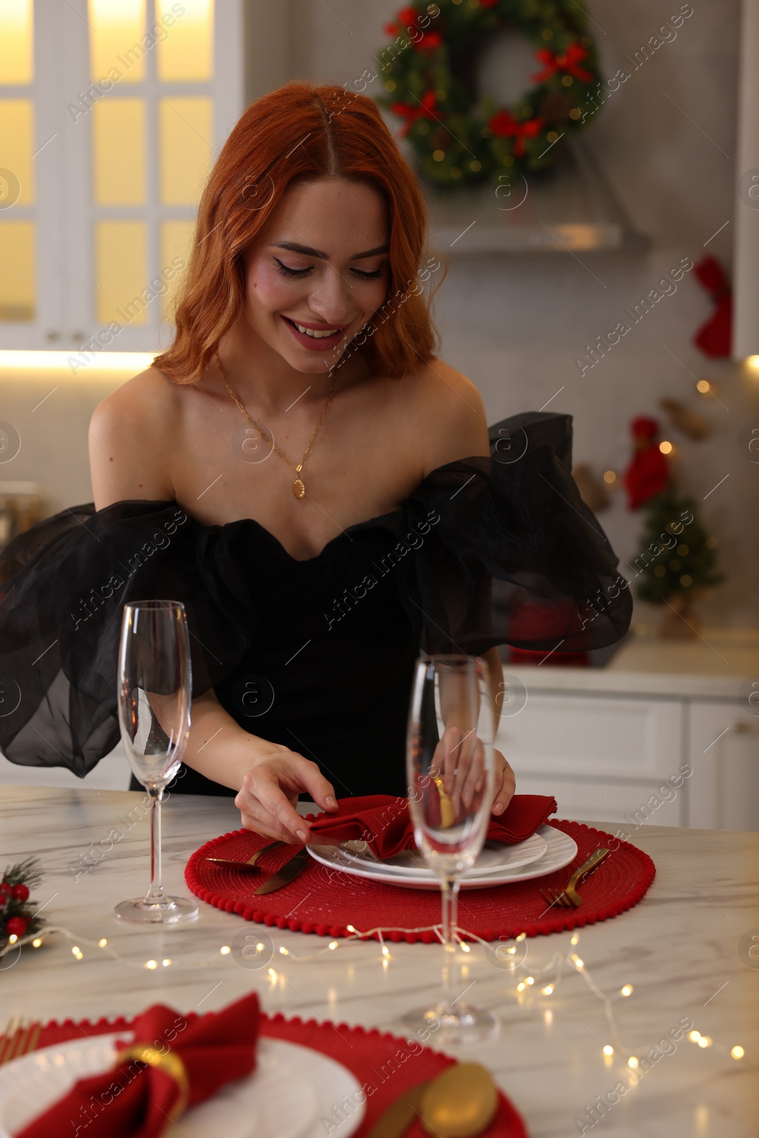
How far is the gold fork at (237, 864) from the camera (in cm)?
86.5
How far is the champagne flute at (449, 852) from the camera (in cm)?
61.2
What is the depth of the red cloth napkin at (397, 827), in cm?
85.5
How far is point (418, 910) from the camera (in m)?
0.799
